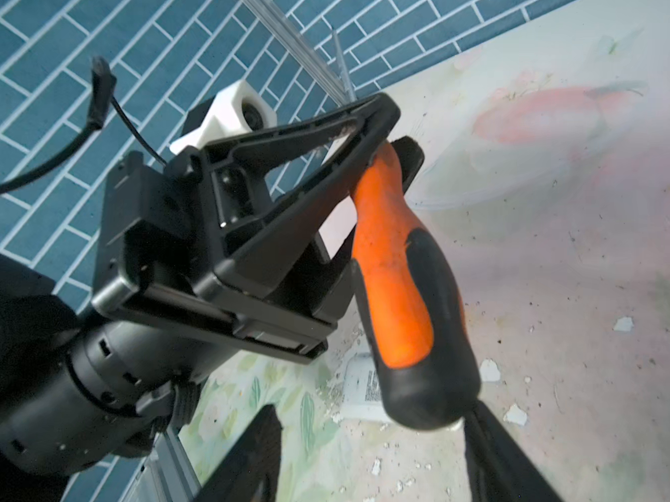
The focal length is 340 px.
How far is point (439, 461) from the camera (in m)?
0.264
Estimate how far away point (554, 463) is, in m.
0.217
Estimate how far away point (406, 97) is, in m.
0.632
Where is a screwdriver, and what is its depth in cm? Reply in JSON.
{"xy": [406, 291], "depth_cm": 8.9}
